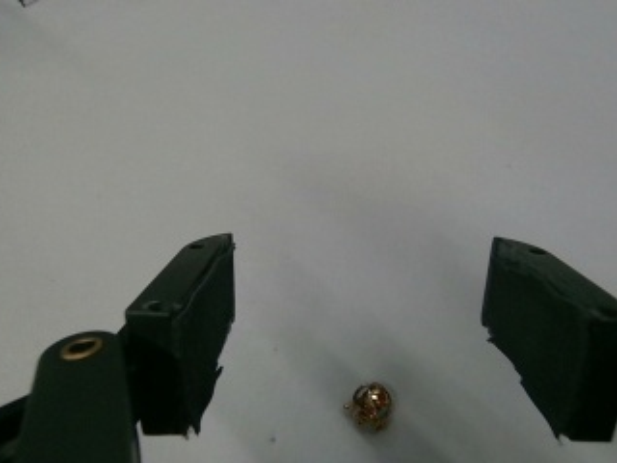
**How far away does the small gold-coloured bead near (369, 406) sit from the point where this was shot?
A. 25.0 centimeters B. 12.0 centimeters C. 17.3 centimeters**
B

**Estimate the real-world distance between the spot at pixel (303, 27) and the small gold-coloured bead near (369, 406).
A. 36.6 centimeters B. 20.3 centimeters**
B

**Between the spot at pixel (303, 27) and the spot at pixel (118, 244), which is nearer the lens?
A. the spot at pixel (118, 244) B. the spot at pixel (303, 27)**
A

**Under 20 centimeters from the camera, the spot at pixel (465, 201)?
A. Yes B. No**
A

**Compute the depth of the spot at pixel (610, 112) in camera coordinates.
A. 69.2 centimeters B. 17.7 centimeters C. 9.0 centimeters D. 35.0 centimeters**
B

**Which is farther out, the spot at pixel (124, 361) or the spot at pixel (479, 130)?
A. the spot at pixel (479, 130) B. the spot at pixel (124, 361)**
A

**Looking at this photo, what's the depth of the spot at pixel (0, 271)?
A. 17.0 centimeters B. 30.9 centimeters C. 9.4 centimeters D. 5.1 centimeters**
A

